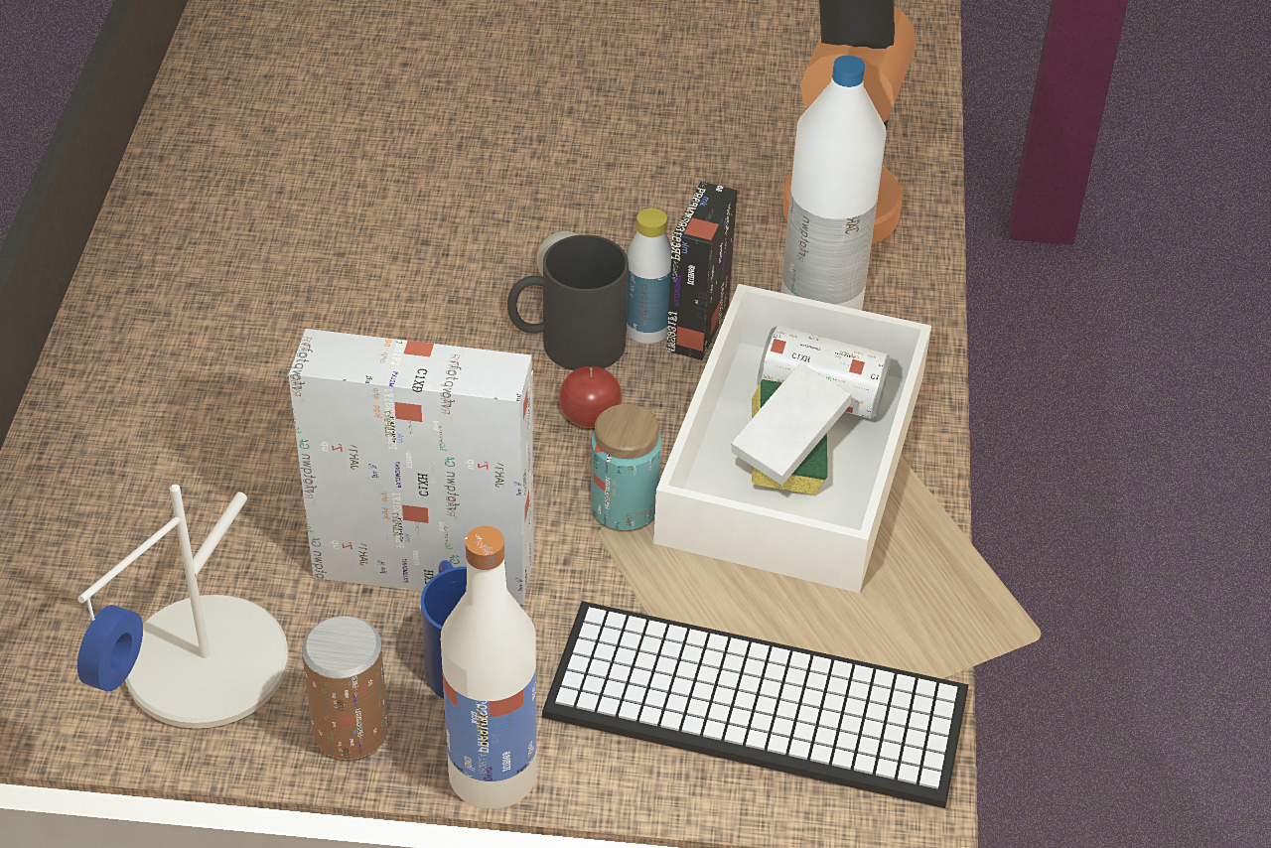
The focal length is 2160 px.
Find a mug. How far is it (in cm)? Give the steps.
Pixel: (577, 312)
Endpoints: (565, 367), (569, 236)
Apparent size = √((569 − 565)² + (367 − 236)²) = 131 px
Actual size ≈ 13.3 cm
Distance = focal length × actual size / apparent size = 2160 × 13.3 / 131 = 219.3 cm
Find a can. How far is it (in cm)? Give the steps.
Pixel: (830, 363)
Endpoints: (763, 355), (884, 387)
Apparent size = √((884 − 763)² + (387 − 355)²) = 125 px
Actual size ≈ 12.2 cm
Distance = focal length × actual size / apparent size = 2160 × 12.2 / 125 = 210.8 cm
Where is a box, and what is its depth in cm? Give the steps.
Pixel: (701, 270)
Endpoints: (693, 358), (707, 183)
Apparent size = √((707 − 693)² + (358 − 183)²) = 176 px
Actual size ≈ 18.2 cm
Distance = focal length × actual size / apparent size = 2160 × 18.2 / 176 = 223.4 cm
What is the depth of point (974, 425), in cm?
345.0
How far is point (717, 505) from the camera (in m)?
1.990
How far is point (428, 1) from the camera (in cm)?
266.6
